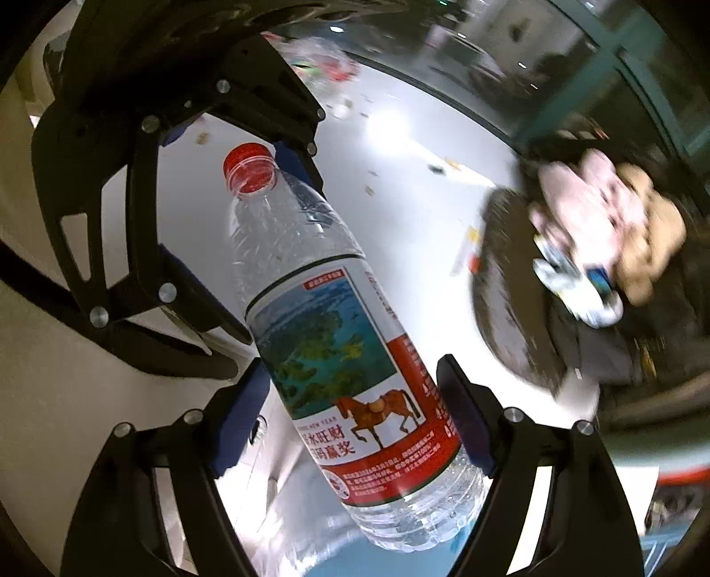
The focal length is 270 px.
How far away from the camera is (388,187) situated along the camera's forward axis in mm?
414

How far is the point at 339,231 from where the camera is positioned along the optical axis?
0.369 feet

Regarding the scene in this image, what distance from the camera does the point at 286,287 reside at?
96 millimetres

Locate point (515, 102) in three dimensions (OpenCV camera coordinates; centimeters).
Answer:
(47.2, -55.0, 53.0)

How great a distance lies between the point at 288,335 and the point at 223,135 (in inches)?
16.91

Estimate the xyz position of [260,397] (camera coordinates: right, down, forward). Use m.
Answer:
(-0.036, 0.041, 0.099)

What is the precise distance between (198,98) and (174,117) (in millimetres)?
14

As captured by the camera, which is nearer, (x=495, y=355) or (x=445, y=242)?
(x=495, y=355)

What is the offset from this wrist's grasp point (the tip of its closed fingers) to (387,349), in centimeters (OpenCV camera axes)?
(1.1, -1.7, -3.5)

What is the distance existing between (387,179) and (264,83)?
1.136 ft

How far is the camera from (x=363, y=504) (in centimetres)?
7.8

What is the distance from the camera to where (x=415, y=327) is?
0.342 m

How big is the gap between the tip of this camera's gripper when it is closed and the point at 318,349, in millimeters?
45

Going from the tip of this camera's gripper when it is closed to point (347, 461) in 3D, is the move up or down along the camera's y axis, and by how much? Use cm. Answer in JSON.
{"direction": "down", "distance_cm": 2.2}

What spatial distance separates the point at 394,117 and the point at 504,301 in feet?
1.449

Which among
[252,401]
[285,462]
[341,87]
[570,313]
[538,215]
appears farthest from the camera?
[285,462]

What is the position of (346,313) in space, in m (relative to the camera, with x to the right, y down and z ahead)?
(-0.002, 0.007, 0.095)

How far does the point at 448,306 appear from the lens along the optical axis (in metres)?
0.369

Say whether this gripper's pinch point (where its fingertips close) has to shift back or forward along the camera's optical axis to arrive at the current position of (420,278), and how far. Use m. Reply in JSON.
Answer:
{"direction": "forward", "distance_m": 0.241}

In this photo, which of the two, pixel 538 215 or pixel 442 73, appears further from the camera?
pixel 442 73

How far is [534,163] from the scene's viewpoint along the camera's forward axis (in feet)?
1.671

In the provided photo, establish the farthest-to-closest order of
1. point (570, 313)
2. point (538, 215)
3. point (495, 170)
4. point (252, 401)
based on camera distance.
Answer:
1. point (495, 170)
2. point (538, 215)
3. point (570, 313)
4. point (252, 401)

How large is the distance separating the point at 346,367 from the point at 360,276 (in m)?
0.035

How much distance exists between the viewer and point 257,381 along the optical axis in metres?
0.099

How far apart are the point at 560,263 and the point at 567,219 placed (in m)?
0.089

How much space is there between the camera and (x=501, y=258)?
15.27 inches

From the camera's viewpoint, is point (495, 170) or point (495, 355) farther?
point (495, 170)
